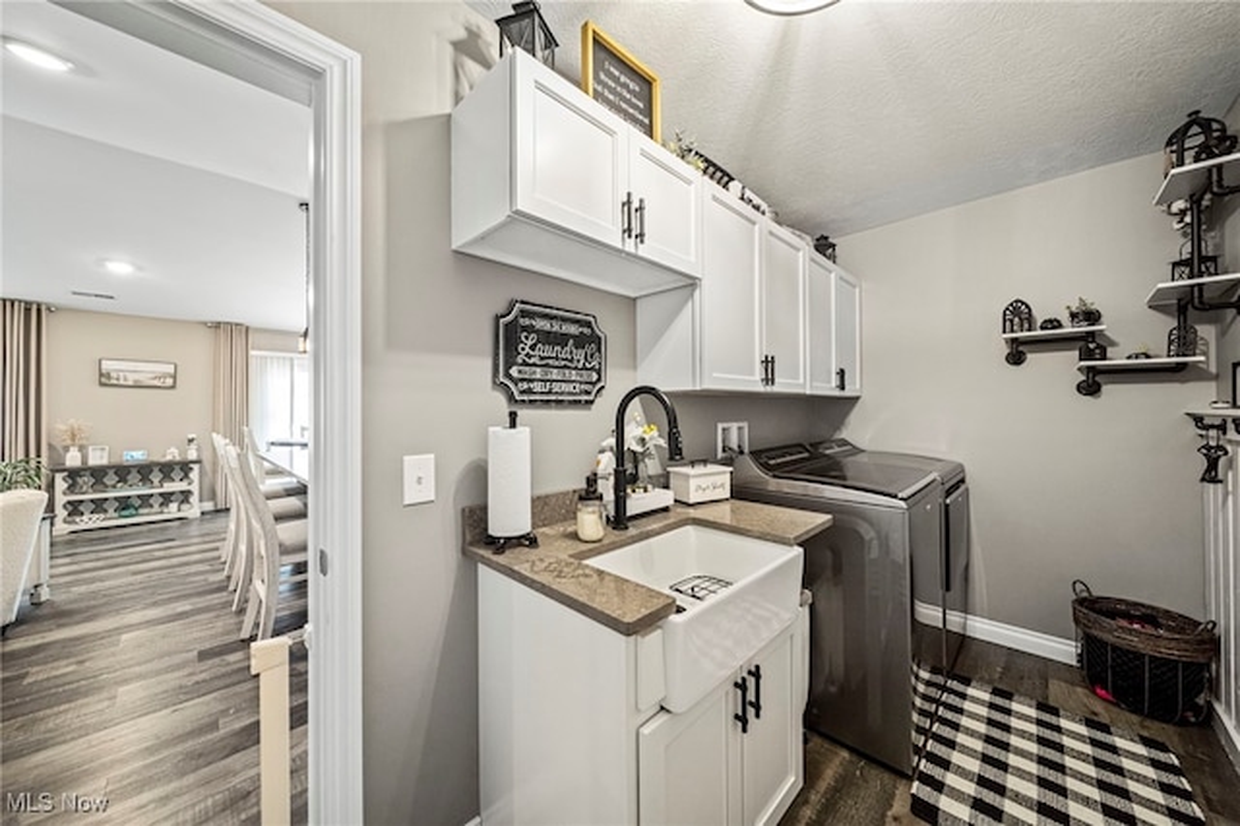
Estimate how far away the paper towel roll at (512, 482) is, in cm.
122.9
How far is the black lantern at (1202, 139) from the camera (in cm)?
168.0
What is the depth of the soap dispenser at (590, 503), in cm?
132.0
